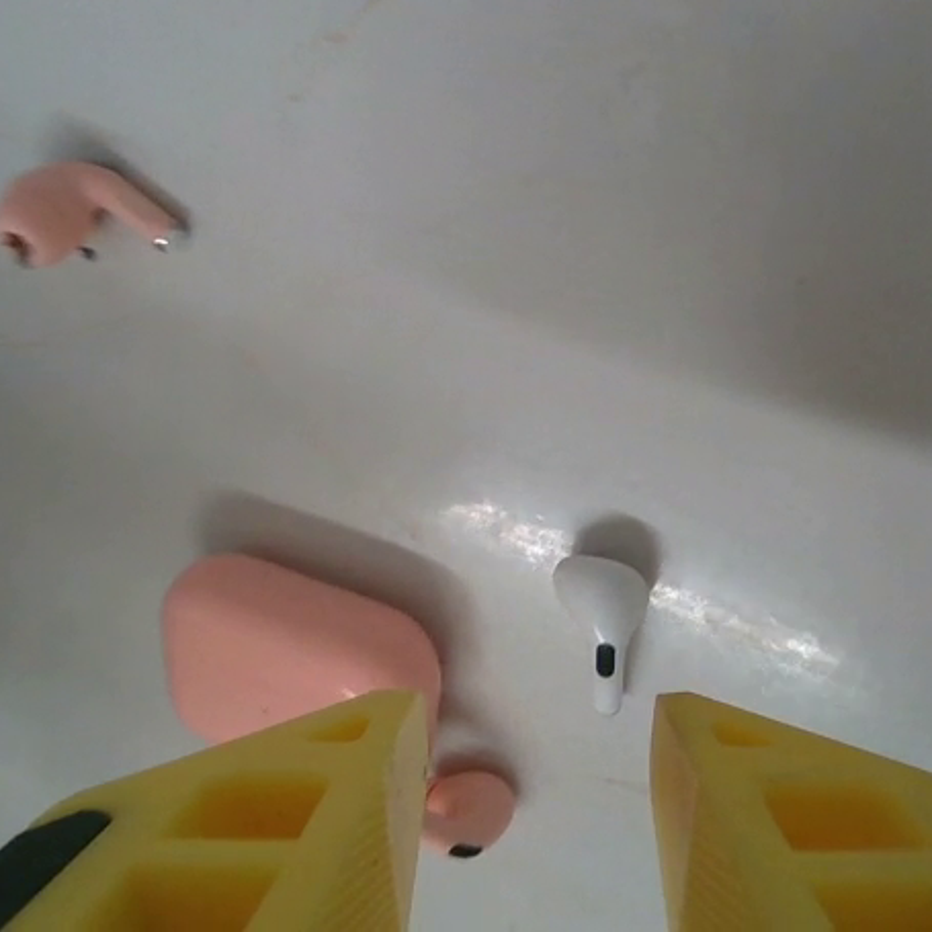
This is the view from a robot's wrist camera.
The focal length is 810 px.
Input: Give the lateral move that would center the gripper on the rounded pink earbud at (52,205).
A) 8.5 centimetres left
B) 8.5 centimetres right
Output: A
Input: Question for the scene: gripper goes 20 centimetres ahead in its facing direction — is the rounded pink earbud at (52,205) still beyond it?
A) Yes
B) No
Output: B
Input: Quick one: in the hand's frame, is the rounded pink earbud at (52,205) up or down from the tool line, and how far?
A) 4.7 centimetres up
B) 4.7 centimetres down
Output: A
